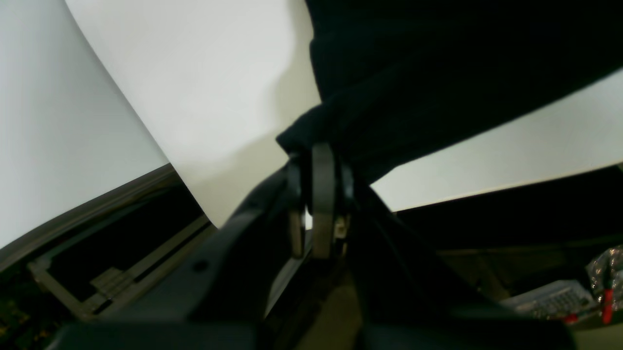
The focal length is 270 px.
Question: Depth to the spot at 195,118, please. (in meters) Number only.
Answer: 0.279

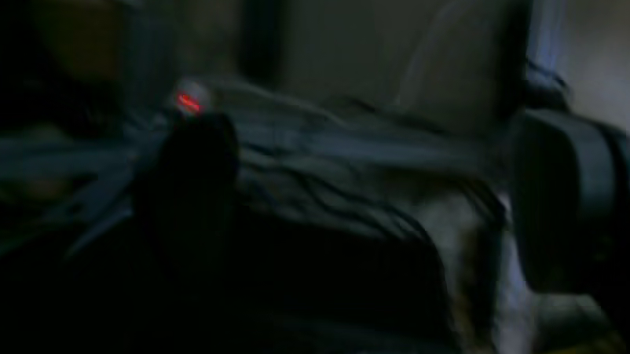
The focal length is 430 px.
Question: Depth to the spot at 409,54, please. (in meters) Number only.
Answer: 0.309

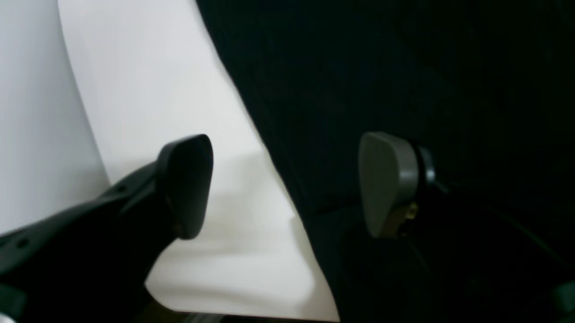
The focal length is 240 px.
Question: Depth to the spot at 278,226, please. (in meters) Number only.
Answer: 0.224

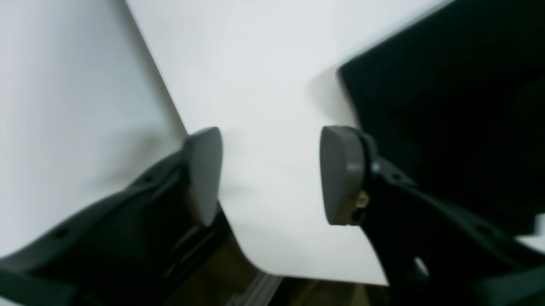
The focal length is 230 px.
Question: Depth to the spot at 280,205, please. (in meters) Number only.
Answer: 0.292

